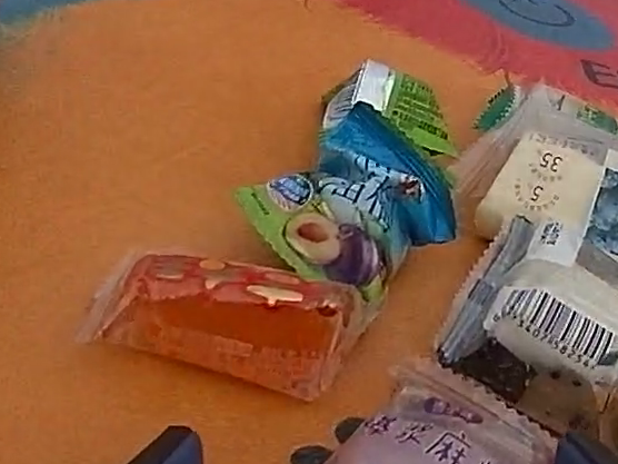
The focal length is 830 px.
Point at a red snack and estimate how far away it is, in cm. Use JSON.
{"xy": [259, 326], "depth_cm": 17.5}
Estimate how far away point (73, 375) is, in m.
0.17
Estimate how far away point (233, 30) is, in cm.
32.3
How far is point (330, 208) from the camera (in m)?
0.21
